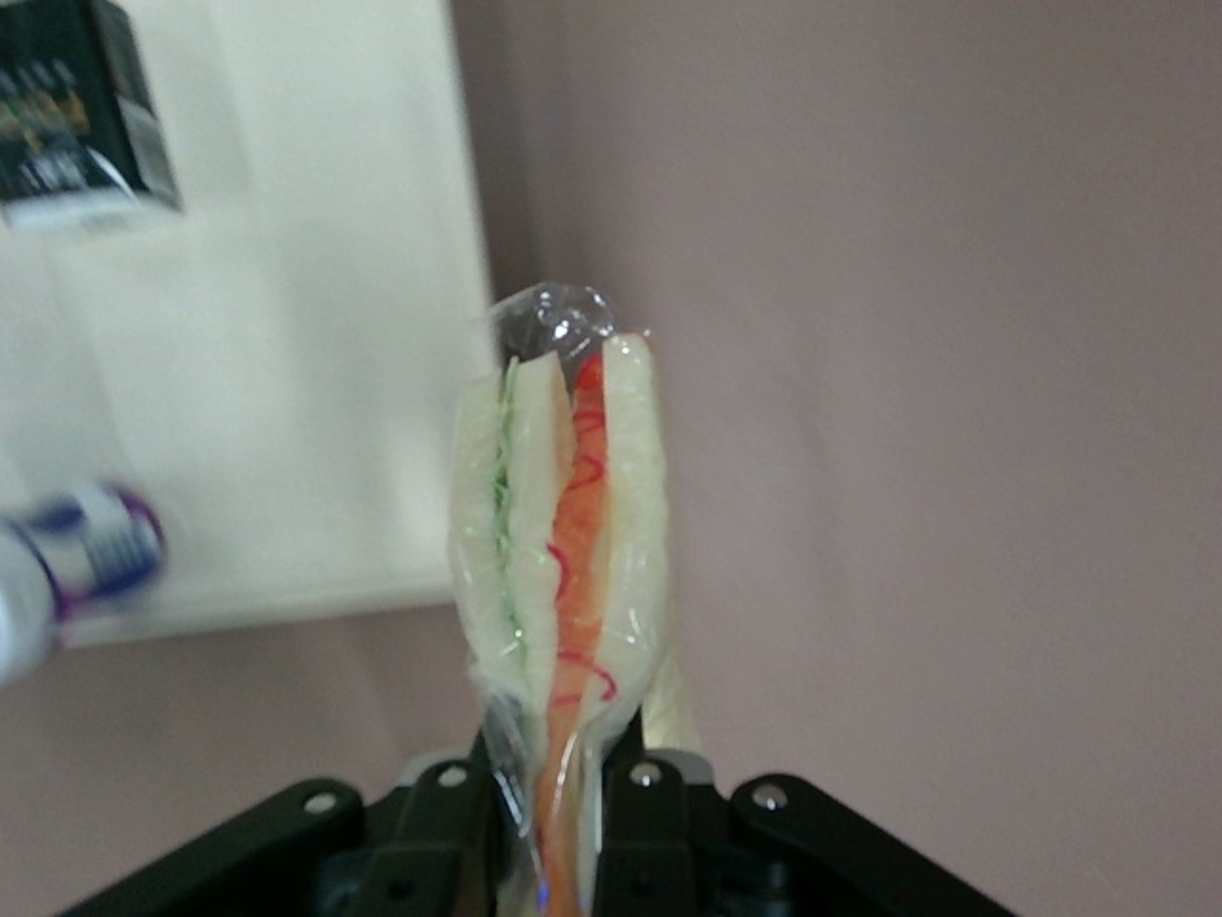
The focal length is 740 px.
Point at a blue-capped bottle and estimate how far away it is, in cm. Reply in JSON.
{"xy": [67, 554], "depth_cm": 25.7}
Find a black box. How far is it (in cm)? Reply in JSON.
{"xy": [77, 106], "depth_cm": 24.9}
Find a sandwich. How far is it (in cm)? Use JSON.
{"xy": [564, 554], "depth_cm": 13.3}
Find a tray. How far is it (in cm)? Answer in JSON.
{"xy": [289, 344], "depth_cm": 29.3}
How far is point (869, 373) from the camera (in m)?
0.296
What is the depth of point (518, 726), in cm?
12.1
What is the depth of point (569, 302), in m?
0.287
